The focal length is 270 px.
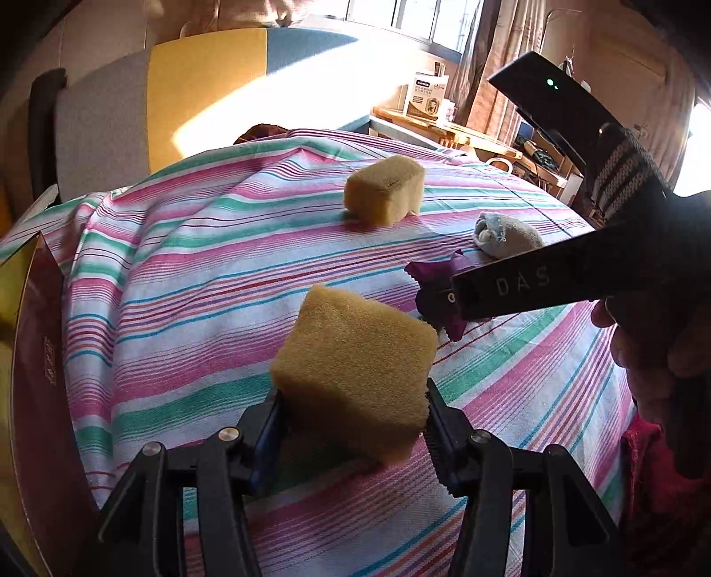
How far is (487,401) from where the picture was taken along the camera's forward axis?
0.133 m

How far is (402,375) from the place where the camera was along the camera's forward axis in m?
0.095

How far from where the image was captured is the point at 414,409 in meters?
0.086

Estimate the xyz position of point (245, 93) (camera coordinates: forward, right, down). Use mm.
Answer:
(580, -328, -658)

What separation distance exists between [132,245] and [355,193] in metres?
0.221

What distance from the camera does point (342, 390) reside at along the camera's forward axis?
3.47 inches

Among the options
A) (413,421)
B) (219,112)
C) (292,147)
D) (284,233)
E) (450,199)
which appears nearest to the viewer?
(413,421)

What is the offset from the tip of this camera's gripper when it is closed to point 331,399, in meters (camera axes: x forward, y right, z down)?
(-0.043, -0.007, -0.005)

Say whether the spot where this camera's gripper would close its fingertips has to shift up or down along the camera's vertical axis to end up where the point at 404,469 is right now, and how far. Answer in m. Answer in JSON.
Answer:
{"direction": "down", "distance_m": 0.035}

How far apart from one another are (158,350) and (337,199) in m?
0.223

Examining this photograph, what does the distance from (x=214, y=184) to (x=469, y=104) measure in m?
1.565

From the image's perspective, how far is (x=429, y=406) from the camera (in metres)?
0.090

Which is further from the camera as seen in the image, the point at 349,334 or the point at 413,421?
the point at 349,334

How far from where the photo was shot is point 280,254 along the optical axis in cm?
19.3

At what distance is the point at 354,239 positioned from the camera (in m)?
0.225

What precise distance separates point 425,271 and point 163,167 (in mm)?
865

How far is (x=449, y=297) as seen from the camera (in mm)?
145

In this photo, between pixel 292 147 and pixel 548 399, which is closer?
pixel 548 399

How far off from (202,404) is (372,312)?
8.9 centimetres

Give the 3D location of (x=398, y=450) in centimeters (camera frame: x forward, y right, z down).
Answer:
(8.9, 1.6, 5.1)

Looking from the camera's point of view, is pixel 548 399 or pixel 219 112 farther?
pixel 219 112

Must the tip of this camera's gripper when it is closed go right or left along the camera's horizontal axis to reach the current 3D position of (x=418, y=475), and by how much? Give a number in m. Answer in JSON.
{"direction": "right", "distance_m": 0.029}

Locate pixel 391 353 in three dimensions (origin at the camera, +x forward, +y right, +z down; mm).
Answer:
(101, 14, 16)

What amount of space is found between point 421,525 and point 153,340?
16.2 cm

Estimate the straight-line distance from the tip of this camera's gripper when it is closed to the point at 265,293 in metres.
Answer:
0.079

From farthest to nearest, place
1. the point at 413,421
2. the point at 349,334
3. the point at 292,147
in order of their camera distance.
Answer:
the point at 292,147, the point at 349,334, the point at 413,421

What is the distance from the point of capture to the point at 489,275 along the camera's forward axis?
0.280 ft
